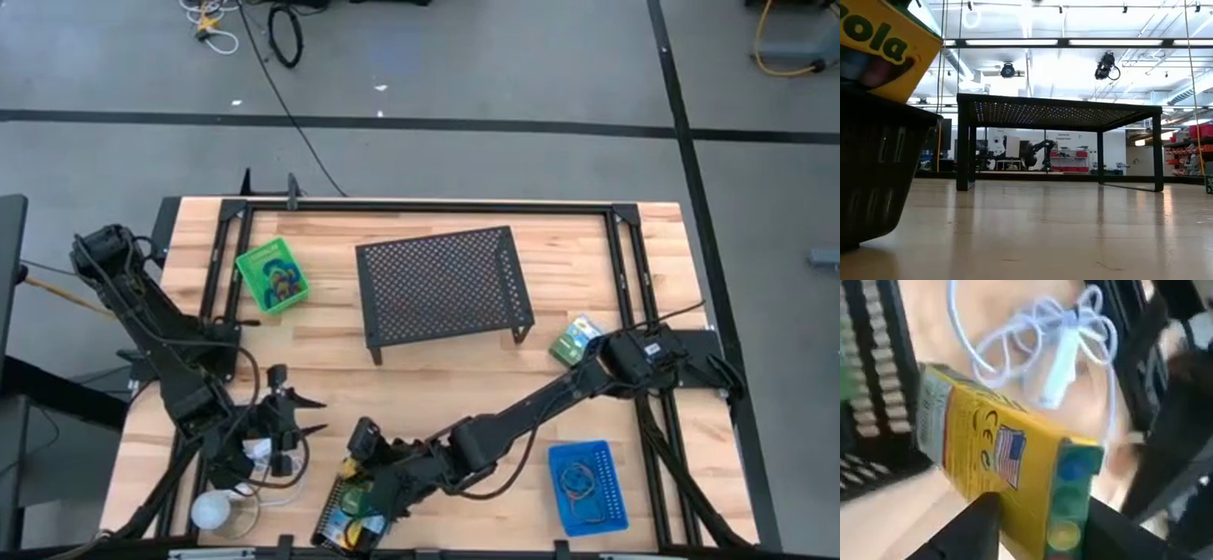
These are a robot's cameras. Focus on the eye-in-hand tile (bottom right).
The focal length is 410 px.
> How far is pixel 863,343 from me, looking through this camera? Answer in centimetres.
18.7 cm.
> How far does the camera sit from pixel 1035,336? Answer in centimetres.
Pixel 1035,336 sits about 32.6 cm away.
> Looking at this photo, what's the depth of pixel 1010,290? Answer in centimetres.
It's roughly 31.5 cm from the lens.
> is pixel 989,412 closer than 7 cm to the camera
nope
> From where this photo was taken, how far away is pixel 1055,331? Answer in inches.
That's 12.8 in.
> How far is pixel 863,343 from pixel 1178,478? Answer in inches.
About 5.9 in.
